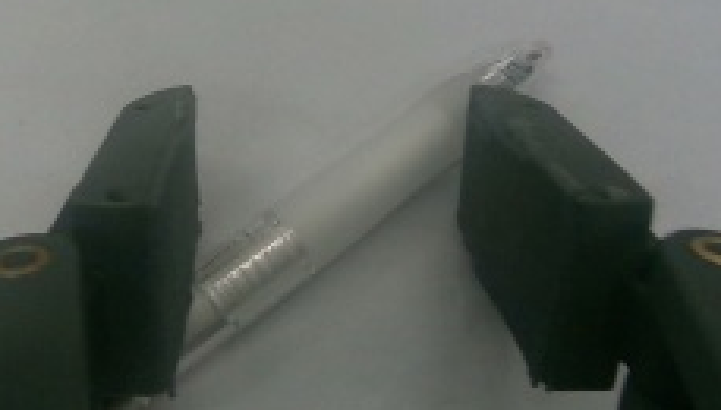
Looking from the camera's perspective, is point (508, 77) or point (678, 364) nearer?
point (678, 364)

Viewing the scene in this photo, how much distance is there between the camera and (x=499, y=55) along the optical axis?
12.5 centimetres

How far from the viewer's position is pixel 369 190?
0.11m

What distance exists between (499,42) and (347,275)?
0.169 ft

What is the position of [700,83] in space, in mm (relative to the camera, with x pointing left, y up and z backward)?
(-60, 22, -127)

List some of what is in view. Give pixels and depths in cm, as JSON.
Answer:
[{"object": "slim silver pen", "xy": [357, 184], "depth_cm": 10.8}]

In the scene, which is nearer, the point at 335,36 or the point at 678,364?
the point at 678,364

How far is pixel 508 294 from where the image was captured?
0.09m

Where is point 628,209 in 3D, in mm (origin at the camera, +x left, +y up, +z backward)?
(-26, 0, -72)

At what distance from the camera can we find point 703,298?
2.65 inches

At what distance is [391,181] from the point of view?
0.359 ft

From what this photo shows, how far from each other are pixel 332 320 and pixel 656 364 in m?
0.05

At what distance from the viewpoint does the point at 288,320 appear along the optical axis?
10.5cm

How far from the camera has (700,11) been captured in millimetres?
133

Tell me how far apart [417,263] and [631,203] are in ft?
0.14

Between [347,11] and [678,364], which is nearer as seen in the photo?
[678,364]

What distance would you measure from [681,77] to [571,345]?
0.235ft

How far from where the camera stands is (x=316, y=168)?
113 mm
